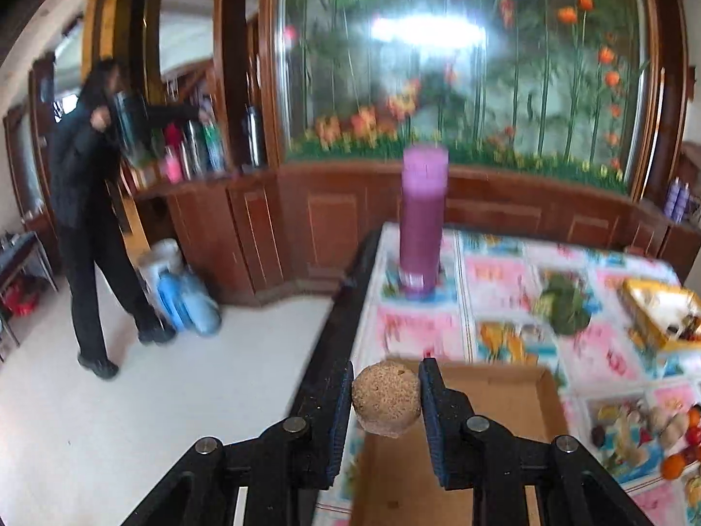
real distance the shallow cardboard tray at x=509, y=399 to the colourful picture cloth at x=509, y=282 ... 245 millimeters
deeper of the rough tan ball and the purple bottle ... The purple bottle
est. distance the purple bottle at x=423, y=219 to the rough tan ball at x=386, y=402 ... 331 millimeters
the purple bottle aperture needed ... 62 millimeters
